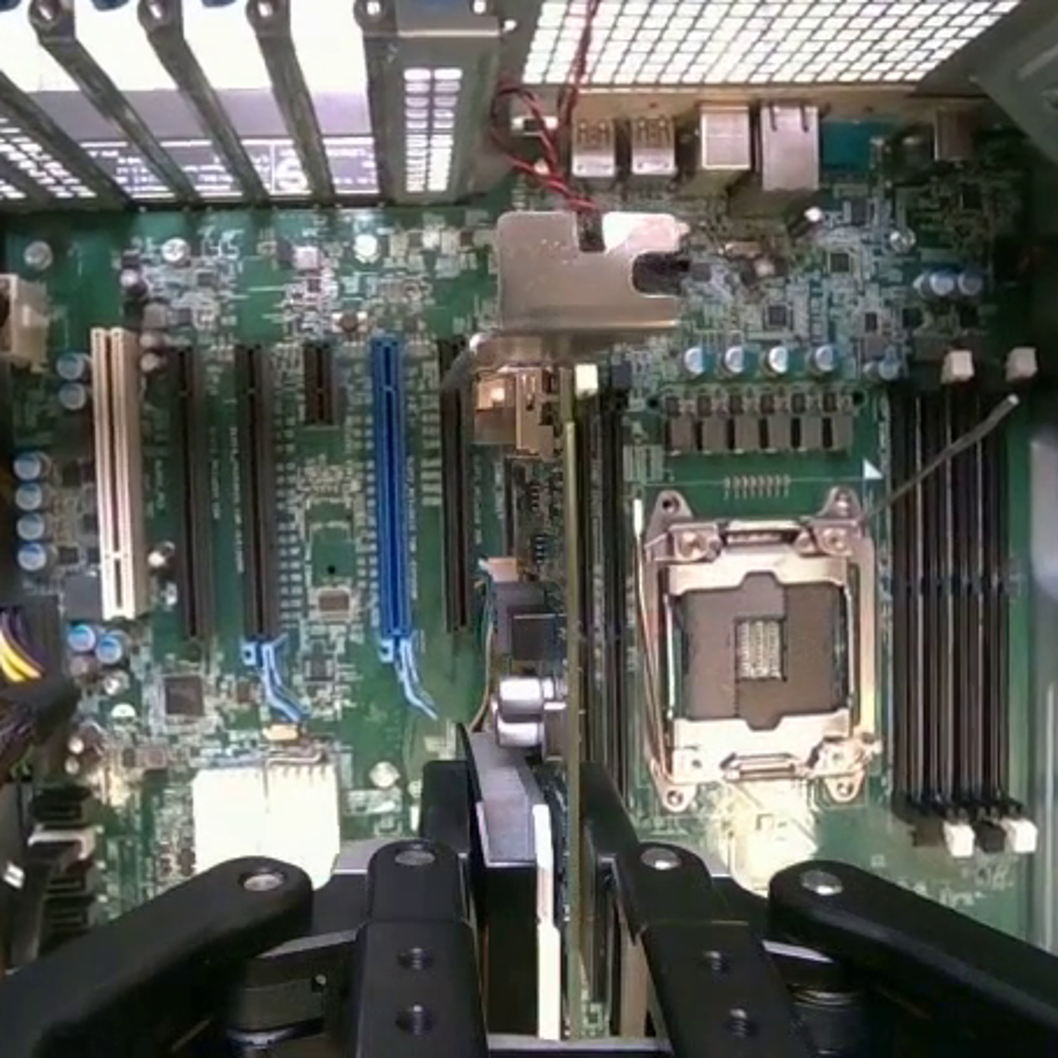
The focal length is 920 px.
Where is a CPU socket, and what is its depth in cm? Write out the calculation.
Position in the image: (759, 605)
Edges: (756, 520), (761, 778)
Size in the image = √((761 - 756)² + (778 - 520)²) = 258 px
Physical size ≈ 8.2 cm
Distance from the camera = focal length · physical size / size in the image = 920 · 8.2 / 258 = 29.2 cm
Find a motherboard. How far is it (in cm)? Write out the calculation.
Position in the image: (298, 529)
Edges: (20, 542), (1026, 524)
Size in the image = √((1026 - 20)² + (542 - 524)²) = 1006 px
Physical size ≈ 31.7 cm
Distance from the camera = focal length · physical size / size in the image = 920 · 31.7 / 1006 = 29.0 cm
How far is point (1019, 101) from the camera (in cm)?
23.5
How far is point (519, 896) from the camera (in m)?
0.133
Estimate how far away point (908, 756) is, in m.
0.294
